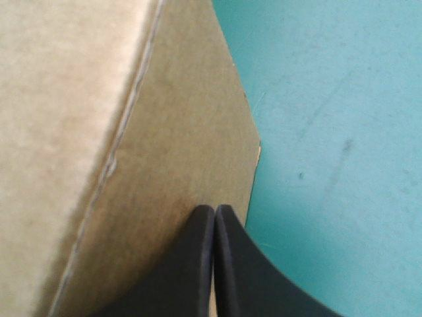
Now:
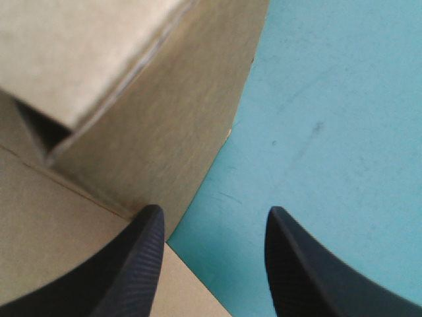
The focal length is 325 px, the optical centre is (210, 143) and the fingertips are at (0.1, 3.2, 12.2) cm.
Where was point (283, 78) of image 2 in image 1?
[297, 98]
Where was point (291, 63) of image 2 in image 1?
[303, 78]
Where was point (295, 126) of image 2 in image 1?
[321, 151]
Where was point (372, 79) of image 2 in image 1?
[402, 72]
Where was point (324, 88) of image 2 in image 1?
[346, 98]
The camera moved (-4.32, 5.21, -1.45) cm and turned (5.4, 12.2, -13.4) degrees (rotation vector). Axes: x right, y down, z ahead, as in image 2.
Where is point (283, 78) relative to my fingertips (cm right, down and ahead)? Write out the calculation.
Match in image 1: (297, 98)
Lens distortion: small
With the camera's turn undone = (297, 98) rotated by (-5.4, -12.2, 13.4) degrees = (230, 142)
Shift in y = 142 − 78 = 64 px
Pixels from centre = 142 − 143 = -1 px
Depth = (focal length × move down − pixels from centre × move ahead) ÷ shift = (325 × 5.21 − (-1) × (-1.45)) ÷ 64 = (1693.25 − 1.45) ÷ 64 = 1691.8 ÷ 64 = 26.4 cm
Right of the camera = (x − centre x) × depth ÷ focal length = (283 − 210) × 26.4 ÷ 325 = 5.9 cm
Down from the camera = (y − centre y) × depth ÷ focal length = (78 − 143) × 26.4 ÷ 325 = -5.3 cm
From the fingertips = (right, down, depth) − fingertips = (5.9, -5.3, 26.4) − (0.1, 3.2, 12.2) = (5.8, -8.5, 14.2) cm
Between the fingers? no
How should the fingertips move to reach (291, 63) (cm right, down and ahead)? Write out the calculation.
Match in image 1: (303, 78)
Lens distortion: small
With the camera's turn undone = (303, 78) rotated by (-5.4, -12.2, 13.4) degrees = (240, 125)
Shift in y = 125 − 63 = 62 px
Pixels from centre = 125 − 143 = -18 px
Depth = (focal length × move down − pixels from centre × move ahead) ÷ shift = (325 × 5.21 − (-18) × (-1.45)) ÷ 62 = (1693.25 − 26.1) ÷ 62 = 1667.15 ÷ 62 = 26.9 cm
Right of the camera = (x − centre x) × depth ÷ focal length = (291 − 210) × 26.9 ÷ 325 = 6.7 cm
Down from the camera = (y − centre y) × depth ÷ focal length = (63 − 143) × 26.9 ÷ 325 = -6.6 cm
From the fingertips = (right, down, depth) − fingertips = (6.7, -6.6, 26.9) − (0.1, 3.2, 12.2) = (6.6, -9.8, 14.7) cm
Between the fingers? no
